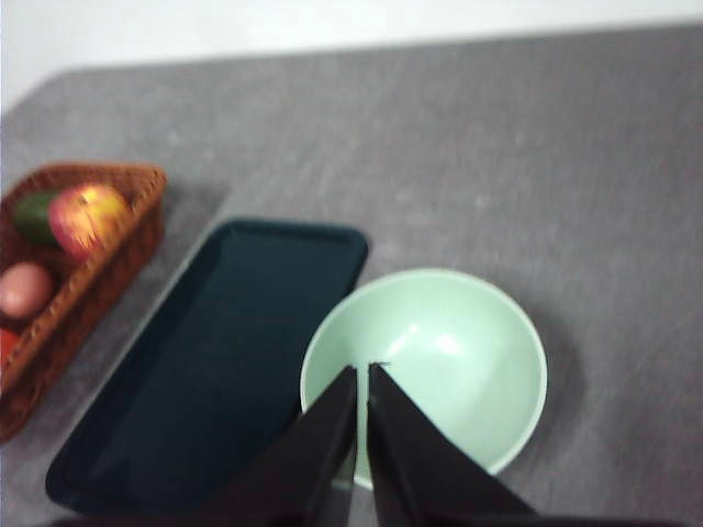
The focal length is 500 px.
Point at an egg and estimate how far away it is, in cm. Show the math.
Pixel: (25, 282)
Edge pixels: (26, 262), (26, 317)
Apparent span = 317 - 262 = 55 px
Real span ≈ 5.0 cm
Distance from the camera = focal length × real span / apparent span = 500 × 5.0 / 55 = 45.5 cm
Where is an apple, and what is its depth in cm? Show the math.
Pixel: (86, 211)
Edge pixels: (56, 240), (116, 190)
Apparent span = √((116 - 56)² + (240 - 190)²) = 78 px
Real span ≈ 6.7 cm
Distance from the camera = focal length × real span / apparent span = 500 × 6.7 / 78 = 42.9 cm
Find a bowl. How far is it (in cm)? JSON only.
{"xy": [455, 340], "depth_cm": 34.0}
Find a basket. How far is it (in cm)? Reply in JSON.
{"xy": [91, 284], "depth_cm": 42.2}
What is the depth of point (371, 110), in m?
0.553
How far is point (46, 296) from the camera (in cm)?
45.5
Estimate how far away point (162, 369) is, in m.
0.389
